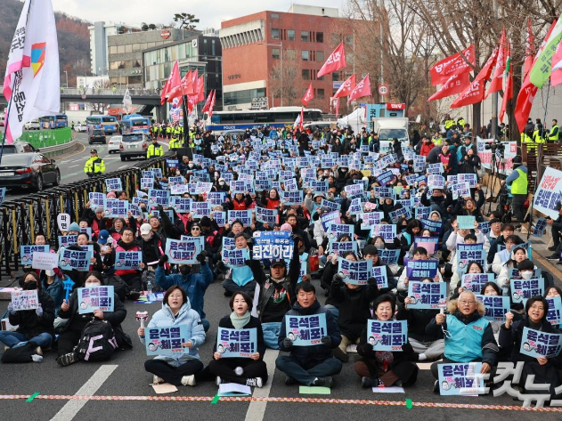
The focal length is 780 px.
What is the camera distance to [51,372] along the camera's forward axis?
974 centimetres

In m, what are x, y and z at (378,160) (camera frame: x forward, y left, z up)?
(26.08, -3.24, 1.67)

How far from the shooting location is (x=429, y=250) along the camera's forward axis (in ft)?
46.9

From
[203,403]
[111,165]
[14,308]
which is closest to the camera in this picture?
[203,403]

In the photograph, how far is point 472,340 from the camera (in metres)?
8.79

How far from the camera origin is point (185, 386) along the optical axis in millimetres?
9094

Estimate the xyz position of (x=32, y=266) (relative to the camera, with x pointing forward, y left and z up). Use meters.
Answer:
(12.14, 3.86, -0.87)

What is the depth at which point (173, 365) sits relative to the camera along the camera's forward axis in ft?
30.1

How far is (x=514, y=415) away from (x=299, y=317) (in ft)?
8.22

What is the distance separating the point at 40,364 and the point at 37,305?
764 millimetres

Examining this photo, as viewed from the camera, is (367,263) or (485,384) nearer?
(485,384)

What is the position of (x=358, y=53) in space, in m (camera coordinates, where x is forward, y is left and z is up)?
(66.25, -6.58, 13.31)

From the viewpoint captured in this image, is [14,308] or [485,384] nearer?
[485,384]

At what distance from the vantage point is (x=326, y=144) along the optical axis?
40624 mm

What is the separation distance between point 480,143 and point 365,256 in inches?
705

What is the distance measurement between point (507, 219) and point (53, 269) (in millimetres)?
12086

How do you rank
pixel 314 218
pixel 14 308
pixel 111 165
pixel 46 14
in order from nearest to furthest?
pixel 14 308
pixel 46 14
pixel 314 218
pixel 111 165

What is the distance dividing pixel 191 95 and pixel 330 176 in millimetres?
28061

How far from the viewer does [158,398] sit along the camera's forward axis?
28.6ft

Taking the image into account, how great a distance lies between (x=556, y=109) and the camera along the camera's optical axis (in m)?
43.4

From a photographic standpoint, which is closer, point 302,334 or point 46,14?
point 302,334

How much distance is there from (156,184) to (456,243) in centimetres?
1211

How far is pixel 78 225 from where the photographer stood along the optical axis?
16252mm
